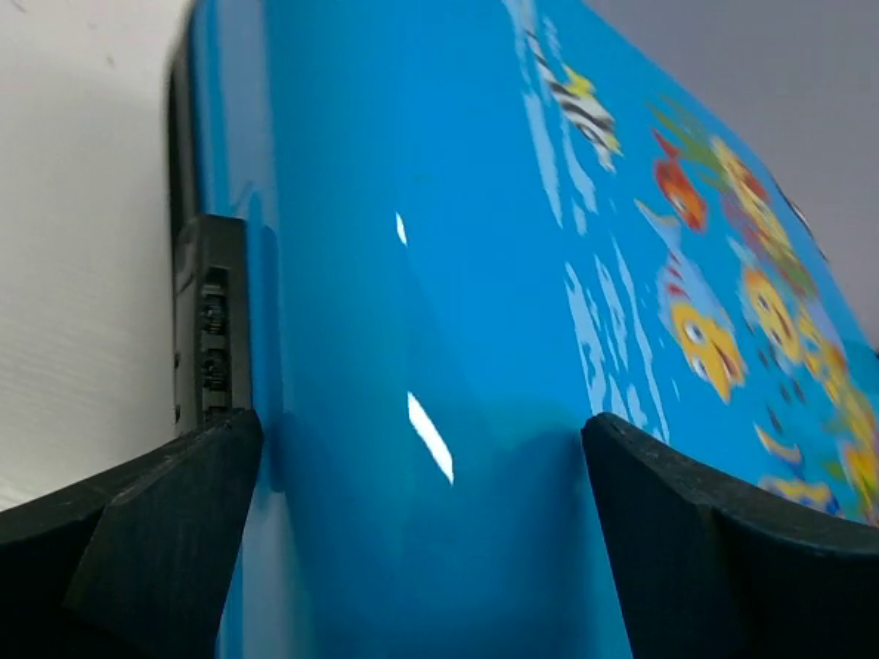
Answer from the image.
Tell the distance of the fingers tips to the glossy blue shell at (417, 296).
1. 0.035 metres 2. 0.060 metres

1. 0.035 metres

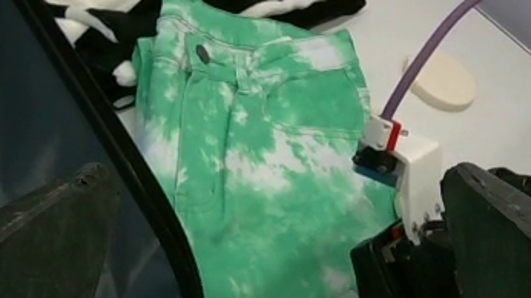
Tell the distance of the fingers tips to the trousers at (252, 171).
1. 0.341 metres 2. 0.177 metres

1. 0.341 metres

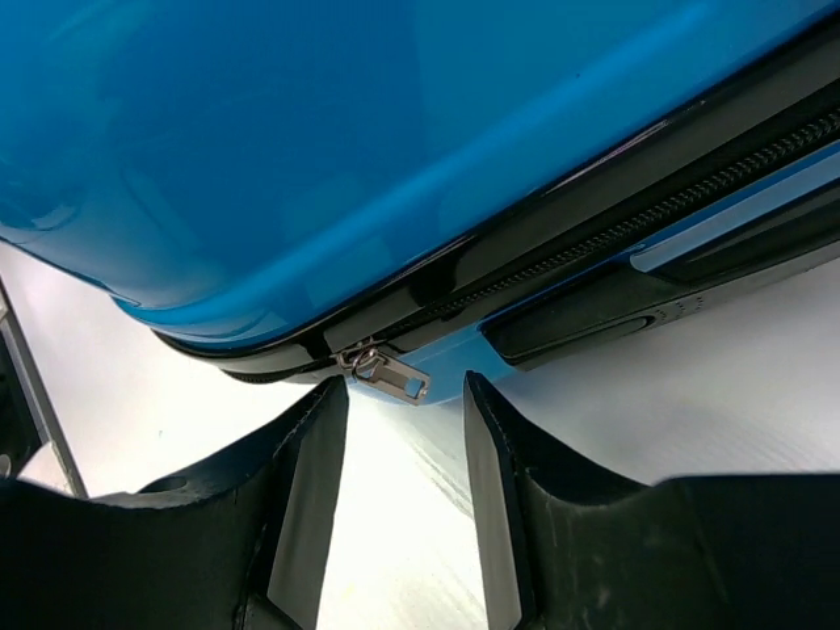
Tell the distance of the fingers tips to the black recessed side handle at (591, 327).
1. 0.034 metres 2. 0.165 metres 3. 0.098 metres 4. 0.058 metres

4. 0.058 metres

